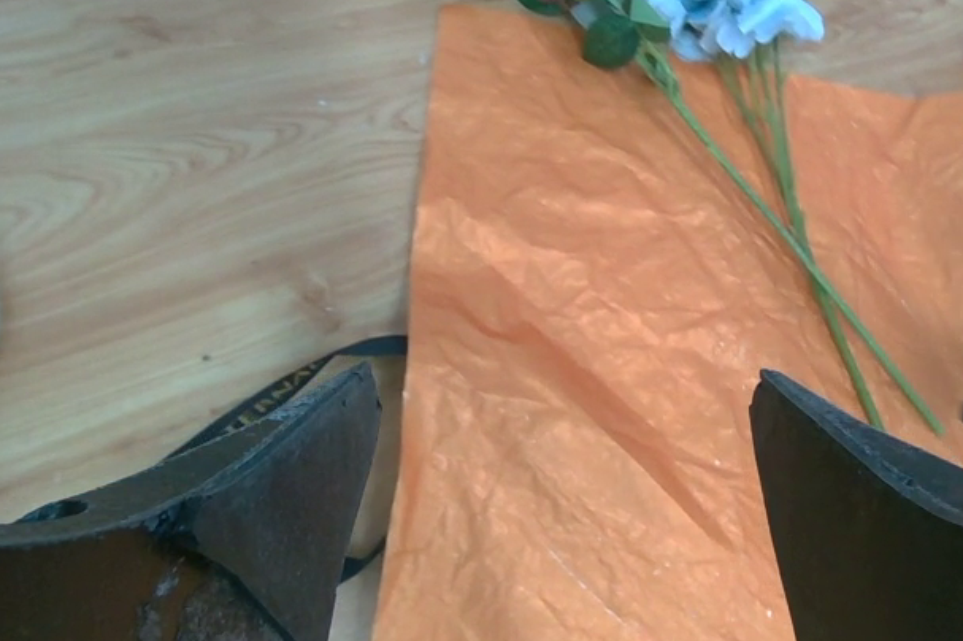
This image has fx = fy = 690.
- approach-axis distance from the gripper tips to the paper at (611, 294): 16.3 cm
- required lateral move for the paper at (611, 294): Right
